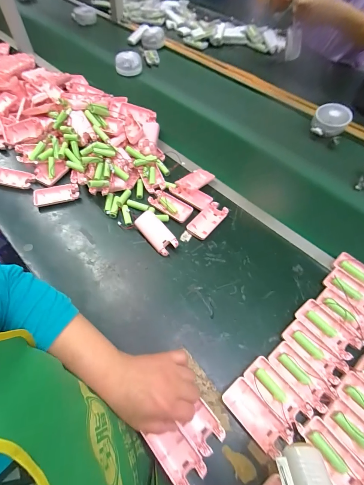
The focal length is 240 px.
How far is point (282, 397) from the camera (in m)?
0.34
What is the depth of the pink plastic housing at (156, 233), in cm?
47.6
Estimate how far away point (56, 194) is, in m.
0.53
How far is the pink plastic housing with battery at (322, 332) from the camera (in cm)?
39.2
